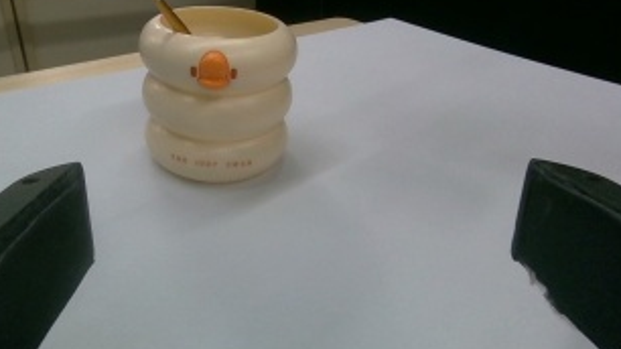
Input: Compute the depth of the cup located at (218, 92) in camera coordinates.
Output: Roughly 25.7 centimetres from the viewpoint.
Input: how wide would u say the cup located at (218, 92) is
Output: Probably around 9.8 centimetres.
